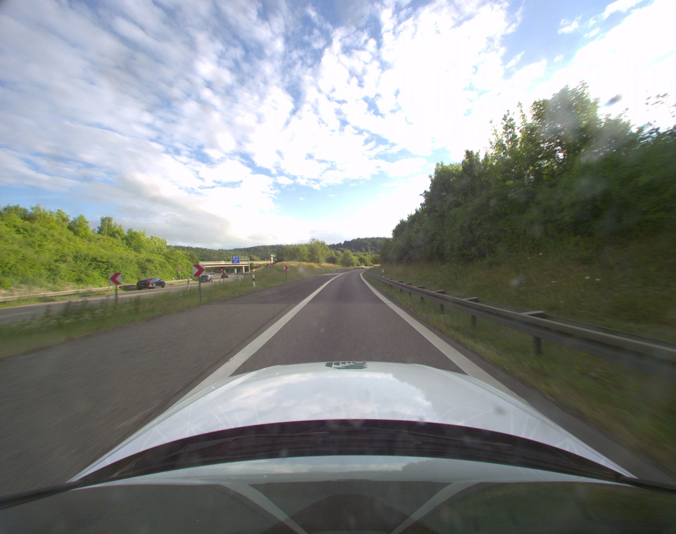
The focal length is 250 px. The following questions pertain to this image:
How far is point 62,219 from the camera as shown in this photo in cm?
4742

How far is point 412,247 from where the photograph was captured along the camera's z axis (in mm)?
31953

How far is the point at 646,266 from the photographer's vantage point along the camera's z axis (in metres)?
6.92

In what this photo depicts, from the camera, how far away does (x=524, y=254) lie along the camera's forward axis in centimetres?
1258

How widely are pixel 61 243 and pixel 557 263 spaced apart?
189ft

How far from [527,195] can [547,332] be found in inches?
652

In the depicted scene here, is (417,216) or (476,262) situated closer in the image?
(476,262)

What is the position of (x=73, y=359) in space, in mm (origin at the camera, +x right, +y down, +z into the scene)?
(-4710, 1615, 4421)

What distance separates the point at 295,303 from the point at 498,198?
1378 cm

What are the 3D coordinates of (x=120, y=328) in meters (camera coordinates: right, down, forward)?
(-5.78, 1.63, 6.58)

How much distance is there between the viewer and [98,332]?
20.1 feet

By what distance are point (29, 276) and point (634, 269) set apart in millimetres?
44683

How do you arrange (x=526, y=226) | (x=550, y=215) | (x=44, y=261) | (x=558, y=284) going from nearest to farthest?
(x=558, y=284)
(x=550, y=215)
(x=526, y=226)
(x=44, y=261)

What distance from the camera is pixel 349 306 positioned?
974cm

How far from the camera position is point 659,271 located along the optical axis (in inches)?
254

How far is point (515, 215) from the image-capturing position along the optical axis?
15.1 metres

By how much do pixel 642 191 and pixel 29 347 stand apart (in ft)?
56.5

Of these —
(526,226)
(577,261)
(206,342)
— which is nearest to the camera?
(206,342)

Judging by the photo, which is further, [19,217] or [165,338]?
[19,217]

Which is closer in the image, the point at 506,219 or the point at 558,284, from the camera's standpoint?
the point at 558,284

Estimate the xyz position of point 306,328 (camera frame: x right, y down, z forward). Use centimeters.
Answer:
(-91, 155, 630)

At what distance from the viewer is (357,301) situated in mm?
10769

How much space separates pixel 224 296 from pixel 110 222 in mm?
68692
